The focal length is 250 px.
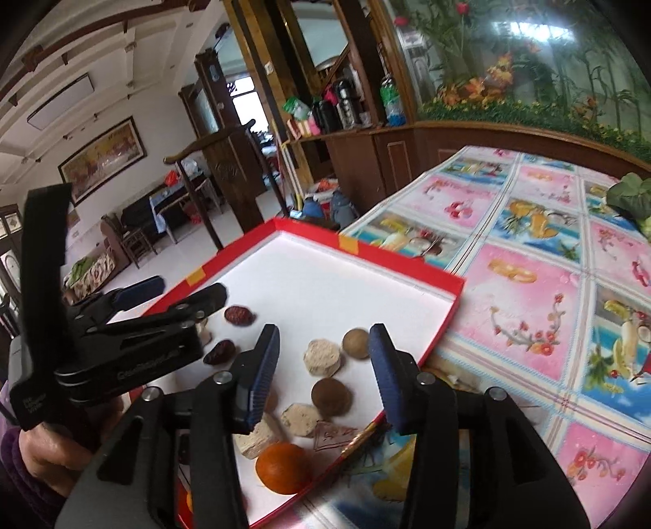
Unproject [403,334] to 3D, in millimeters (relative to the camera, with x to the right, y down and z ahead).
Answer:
(59, 49, 175)

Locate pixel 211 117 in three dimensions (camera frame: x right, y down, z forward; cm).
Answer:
(-184.3, -251.2, 332.2)

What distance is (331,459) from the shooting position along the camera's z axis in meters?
0.102

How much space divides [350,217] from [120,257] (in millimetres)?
3587

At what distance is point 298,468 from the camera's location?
0.096m

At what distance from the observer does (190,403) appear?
0.216 ft

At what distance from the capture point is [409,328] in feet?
0.579

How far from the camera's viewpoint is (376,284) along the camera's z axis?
0.223 meters

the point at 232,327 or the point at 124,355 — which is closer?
the point at 124,355

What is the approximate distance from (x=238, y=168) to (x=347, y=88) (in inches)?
40.47

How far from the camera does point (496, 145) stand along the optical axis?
0.855m

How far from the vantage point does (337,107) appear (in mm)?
1433

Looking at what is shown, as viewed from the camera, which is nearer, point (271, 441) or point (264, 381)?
point (264, 381)

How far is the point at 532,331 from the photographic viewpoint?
0.449 ft

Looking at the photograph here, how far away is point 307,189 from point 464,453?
2.025 m

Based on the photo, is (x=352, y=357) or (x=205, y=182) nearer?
(x=352, y=357)

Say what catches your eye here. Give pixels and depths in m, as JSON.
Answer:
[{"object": "orange", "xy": [284, 468], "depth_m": 0.095}, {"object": "tan ball", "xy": [356, 344], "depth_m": 0.161}, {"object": "beige cake", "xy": [322, 358], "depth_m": 0.159}, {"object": "flowered cloth", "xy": [529, 285], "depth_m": 0.169}, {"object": "red-rimmed white tray", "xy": [366, 248], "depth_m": 0.233}, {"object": "dark brown round fruit", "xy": [332, 398], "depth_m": 0.138}]

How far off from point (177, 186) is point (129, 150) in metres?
1.906
